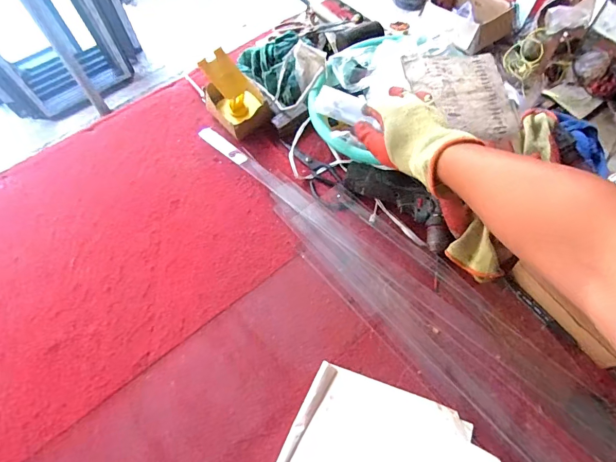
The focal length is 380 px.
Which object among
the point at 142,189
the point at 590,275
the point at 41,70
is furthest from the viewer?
the point at 41,70

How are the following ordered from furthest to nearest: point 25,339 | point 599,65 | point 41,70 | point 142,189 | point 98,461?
point 41,70 > point 599,65 > point 142,189 > point 25,339 > point 98,461

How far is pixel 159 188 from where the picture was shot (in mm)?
771

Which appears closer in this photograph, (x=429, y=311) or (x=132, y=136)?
(x=429, y=311)

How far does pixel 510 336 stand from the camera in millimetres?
557

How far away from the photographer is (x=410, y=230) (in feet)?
2.187

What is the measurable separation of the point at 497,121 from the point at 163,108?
698 millimetres

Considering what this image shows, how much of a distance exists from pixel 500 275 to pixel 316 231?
313 mm

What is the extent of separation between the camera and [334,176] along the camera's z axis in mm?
747

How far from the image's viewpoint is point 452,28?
7.199ft

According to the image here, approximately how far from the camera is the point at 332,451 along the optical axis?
51.4 cm

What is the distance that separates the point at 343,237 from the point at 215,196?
26.7 centimetres

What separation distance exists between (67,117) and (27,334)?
197.2 cm

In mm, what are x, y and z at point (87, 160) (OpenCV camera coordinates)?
(-454, -146, 823)

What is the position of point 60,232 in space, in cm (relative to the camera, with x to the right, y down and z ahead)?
(-46.2, 0.3, 74.8)

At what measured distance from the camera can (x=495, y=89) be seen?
0.659 meters

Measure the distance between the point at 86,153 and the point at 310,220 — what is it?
0.505 meters

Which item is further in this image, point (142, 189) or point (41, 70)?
point (41, 70)

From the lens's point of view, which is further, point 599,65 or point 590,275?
point 599,65

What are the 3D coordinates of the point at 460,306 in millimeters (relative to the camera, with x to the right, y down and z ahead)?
(240, 118, 590)

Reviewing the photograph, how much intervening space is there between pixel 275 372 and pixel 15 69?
230.4 centimetres

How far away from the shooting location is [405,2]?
2460 millimetres

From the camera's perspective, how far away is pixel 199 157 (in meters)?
0.803
